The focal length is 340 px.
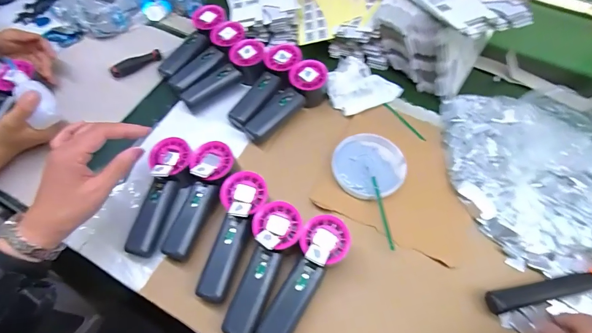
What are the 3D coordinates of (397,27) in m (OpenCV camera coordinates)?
(0.162, -0.223, 0.543)

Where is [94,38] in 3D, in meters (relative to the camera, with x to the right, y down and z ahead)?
(-0.381, -0.241, 0.642)

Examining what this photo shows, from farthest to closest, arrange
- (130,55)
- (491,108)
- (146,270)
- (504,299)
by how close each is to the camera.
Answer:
1. (130,55)
2. (491,108)
3. (146,270)
4. (504,299)

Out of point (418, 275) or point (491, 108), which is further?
point (491, 108)

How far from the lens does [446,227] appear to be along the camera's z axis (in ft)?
1.463

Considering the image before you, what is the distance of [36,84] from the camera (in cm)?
47.4

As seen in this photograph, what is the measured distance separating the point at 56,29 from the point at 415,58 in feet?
2.216

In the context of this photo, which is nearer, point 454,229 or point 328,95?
point 454,229

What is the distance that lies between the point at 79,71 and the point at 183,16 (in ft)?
0.741

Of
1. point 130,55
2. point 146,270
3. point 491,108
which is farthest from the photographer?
point 130,55

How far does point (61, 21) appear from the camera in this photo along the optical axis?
2.214ft

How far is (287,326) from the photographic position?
36.8 centimetres

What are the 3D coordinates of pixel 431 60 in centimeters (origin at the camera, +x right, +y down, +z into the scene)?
(21.9, -17.1, 54.9)

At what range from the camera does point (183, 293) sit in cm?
40.2

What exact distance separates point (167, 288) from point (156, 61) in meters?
0.401

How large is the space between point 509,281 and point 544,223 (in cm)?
8.7

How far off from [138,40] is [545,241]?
2.386ft

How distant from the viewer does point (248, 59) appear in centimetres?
54.2

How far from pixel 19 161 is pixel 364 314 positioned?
53.8 cm

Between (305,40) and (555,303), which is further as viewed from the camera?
(305,40)

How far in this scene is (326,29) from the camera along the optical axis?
23.74 inches

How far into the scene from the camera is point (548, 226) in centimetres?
42.6

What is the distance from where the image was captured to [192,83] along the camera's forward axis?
55.0 cm
